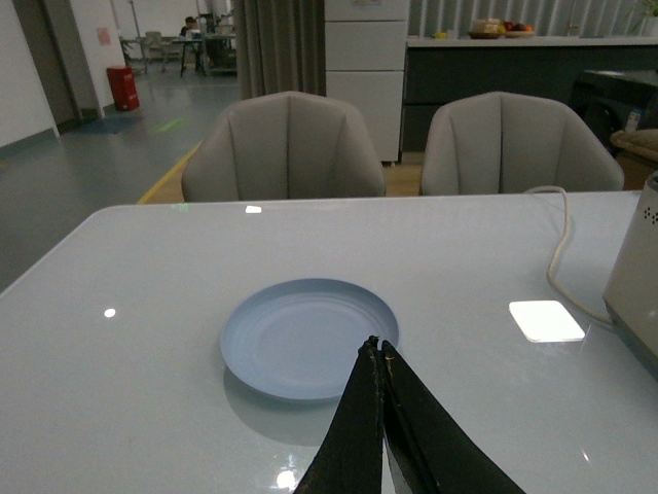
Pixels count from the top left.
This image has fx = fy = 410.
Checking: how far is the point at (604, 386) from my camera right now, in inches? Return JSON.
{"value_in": 16}
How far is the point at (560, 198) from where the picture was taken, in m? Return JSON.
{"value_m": 0.84}
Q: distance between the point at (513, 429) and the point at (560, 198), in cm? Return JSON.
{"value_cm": 62}
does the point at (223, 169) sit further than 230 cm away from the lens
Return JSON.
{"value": false}
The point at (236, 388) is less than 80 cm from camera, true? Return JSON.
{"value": true}
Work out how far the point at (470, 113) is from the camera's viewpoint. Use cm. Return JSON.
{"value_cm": 99}
